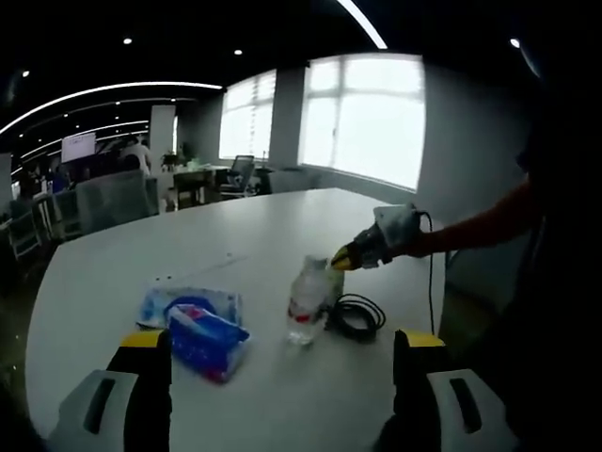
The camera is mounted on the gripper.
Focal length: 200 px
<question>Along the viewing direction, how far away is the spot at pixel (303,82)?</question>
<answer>Approx. 2.2 m</answer>
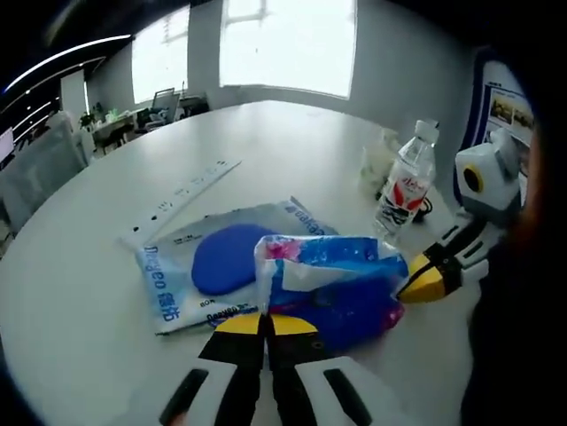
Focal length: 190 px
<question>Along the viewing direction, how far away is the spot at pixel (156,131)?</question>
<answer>Approx. 0.6 m</answer>
